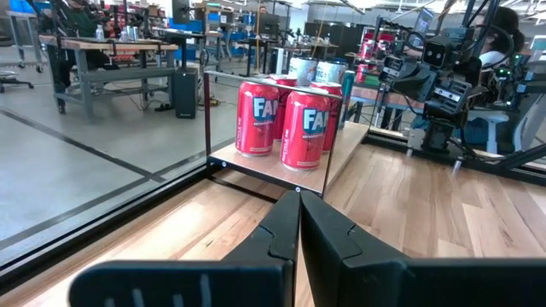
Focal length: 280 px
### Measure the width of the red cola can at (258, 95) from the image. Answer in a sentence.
I'd put it at 6.1 centimeters.

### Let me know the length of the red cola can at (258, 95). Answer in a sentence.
It comes to about 11.7 centimeters.

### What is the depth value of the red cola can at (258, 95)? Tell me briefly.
Roughly 42.3 centimeters from the viewpoint.

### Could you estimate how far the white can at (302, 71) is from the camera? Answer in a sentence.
The camera is 57.1 centimeters from the white can at (302, 71).

